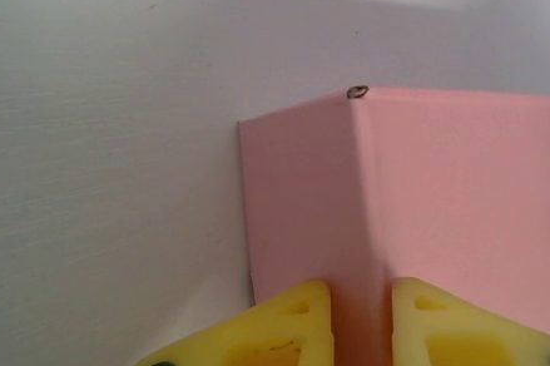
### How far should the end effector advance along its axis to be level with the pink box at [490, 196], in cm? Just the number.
3.1

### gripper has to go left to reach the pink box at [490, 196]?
nope

